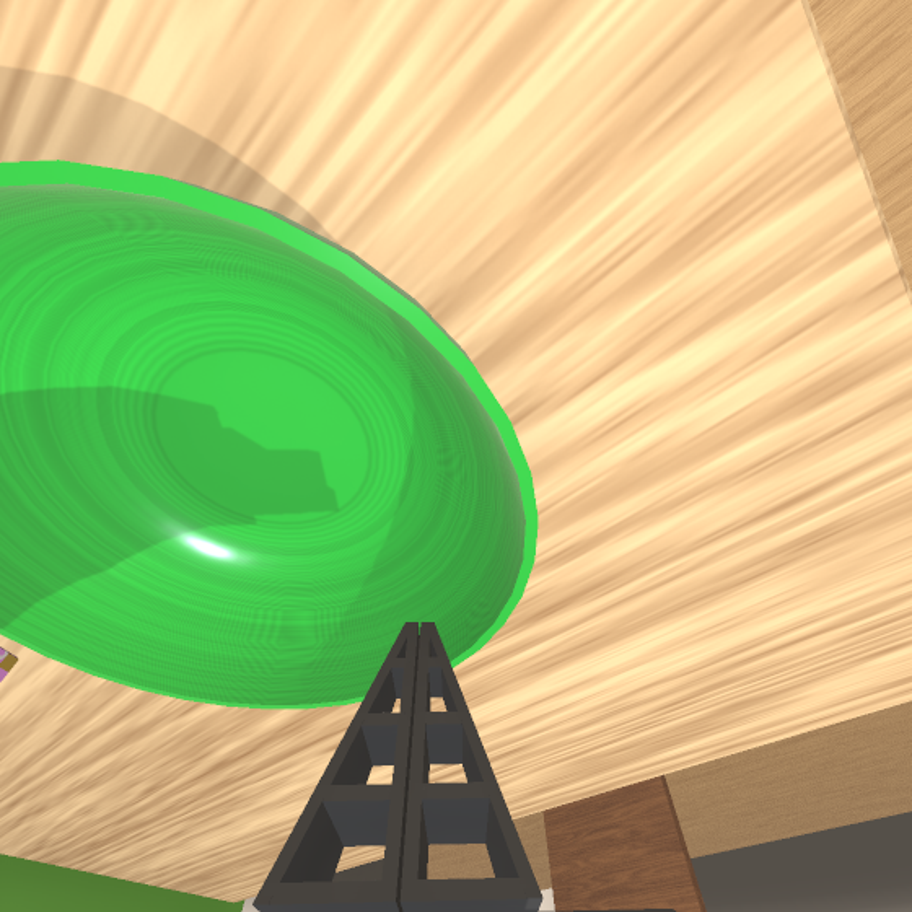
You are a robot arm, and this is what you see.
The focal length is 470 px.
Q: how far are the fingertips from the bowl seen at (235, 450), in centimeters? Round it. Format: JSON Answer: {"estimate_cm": 8}
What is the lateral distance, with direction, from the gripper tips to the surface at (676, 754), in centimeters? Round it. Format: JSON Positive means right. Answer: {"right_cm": 15}
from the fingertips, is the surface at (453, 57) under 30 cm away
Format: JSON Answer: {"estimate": true}
